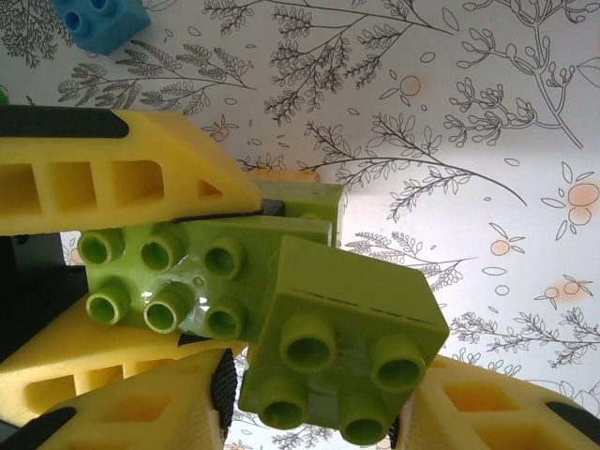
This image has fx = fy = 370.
Prompt: If you crop this photo a little at a time from the top edge, which of the blue brick at pixel (100, 25) or the separate lime-green lego brick at pixel (354, 330) gets cut off first?
Response: The blue brick.

Prompt: Which direction, right or left, is a sideways-moving arm going if it passes over the separate lime-green lego brick at pixel (354, 330) before the blue brick at pixel (100, 25)?
Response: Left.

Prompt: Going by the picture, should the blue brick at pixel (100, 25) be shifted right or left to make it less off-centre?
Response: Right.

Prompt: If the camera's view of one object were obstructed by the other after lining them up, which would be getting obstructed, the blue brick at pixel (100, 25) or the separate lime-green lego brick at pixel (354, 330)?
Response: The blue brick.

